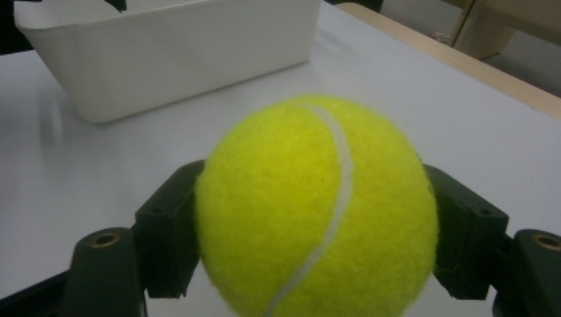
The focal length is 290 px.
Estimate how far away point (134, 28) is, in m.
0.23
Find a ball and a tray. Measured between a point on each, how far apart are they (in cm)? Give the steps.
Ball: pixel (318, 211), depth ≈ 5.9 cm
Tray: pixel (172, 60), depth ≈ 26.5 cm
Gap across the image ≈ 14.8 cm
Depth gap = 26.5 - 5.9 = 20.6 cm
Distance = √(gap across the image² + depth gap²) = √(14.8² + 20.6²) = 25.4 cm
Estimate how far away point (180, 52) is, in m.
0.26
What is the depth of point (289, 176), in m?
0.06
